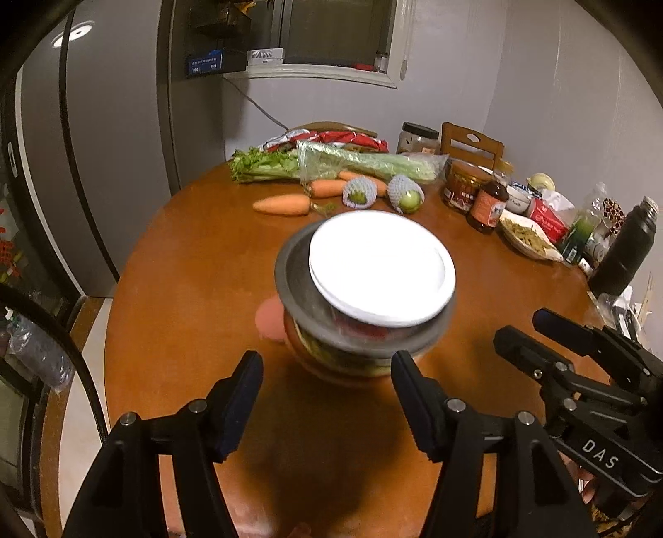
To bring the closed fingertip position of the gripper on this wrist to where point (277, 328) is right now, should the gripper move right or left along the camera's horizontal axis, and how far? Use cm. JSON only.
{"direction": "left", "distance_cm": 4.2}

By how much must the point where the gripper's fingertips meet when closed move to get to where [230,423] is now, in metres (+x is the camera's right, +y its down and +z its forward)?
(-0.033, 0.011, -0.058)

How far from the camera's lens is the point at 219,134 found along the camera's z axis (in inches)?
42.21

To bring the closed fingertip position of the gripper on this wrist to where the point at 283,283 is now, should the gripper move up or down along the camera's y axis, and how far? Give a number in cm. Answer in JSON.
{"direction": "up", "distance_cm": 3.9}

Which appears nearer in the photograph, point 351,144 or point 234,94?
point 351,144

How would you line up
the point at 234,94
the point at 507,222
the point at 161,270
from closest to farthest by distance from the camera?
the point at 161,270, the point at 507,222, the point at 234,94

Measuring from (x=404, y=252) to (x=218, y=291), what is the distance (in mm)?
195

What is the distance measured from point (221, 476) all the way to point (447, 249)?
405 millimetres

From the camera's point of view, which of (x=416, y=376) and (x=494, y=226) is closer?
(x=416, y=376)

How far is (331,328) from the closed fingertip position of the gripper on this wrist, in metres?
0.030

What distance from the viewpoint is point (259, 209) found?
1.200 ft

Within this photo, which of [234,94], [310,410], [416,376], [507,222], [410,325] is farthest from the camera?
[234,94]

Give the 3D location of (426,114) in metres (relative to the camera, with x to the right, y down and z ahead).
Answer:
(0.558, -1.009, 1.129)

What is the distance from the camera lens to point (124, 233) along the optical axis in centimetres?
78.5

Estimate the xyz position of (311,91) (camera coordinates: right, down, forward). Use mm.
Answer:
(-90, -1027, 1026)

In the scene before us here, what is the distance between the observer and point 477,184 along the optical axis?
1.349 feet

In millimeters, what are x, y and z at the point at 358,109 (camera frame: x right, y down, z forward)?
(157, -973, 1123)

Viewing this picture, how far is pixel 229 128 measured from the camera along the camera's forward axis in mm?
1106

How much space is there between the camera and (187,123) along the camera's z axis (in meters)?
0.703

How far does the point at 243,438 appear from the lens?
0.532 feet

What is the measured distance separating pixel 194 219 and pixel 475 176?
519mm

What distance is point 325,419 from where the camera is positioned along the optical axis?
0.596 feet

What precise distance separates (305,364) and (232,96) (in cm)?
140.7

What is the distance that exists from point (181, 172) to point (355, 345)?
95.0 centimetres

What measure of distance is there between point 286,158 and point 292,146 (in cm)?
7.5

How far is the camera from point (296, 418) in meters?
0.180

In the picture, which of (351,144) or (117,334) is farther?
(351,144)
